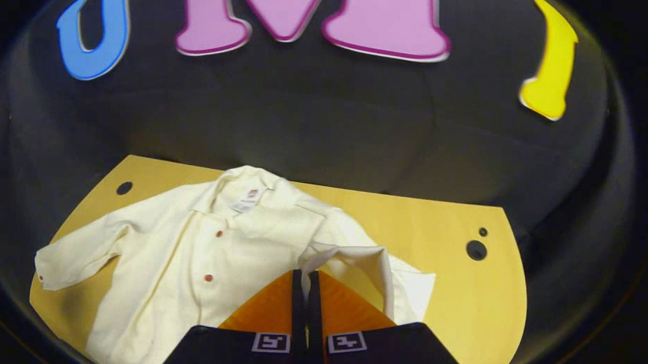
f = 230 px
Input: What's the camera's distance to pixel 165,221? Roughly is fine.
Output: Pixel 165,221 sits about 358 mm away.
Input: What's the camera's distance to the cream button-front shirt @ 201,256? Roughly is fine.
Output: The cream button-front shirt @ 201,256 sits about 309 mm away.
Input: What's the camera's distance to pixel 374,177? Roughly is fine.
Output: Pixel 374,177 sits about 449 mm away.
